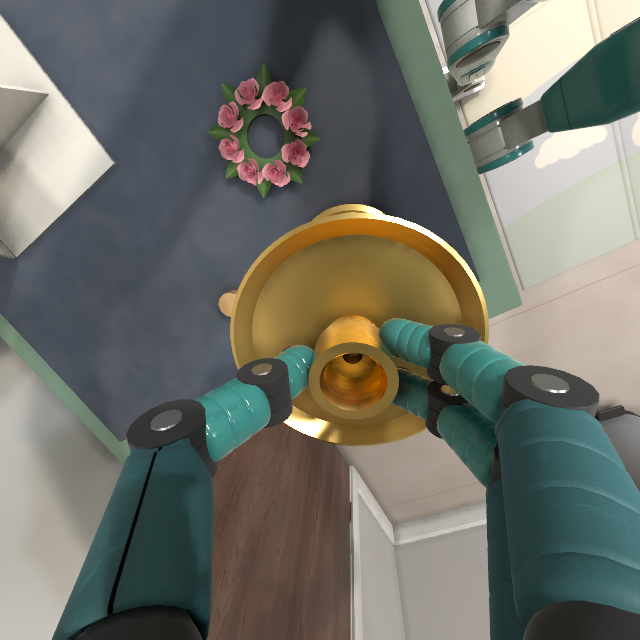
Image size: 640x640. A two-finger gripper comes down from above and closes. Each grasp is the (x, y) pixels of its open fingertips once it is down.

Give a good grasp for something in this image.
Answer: [[241, 56], [262, 135]]

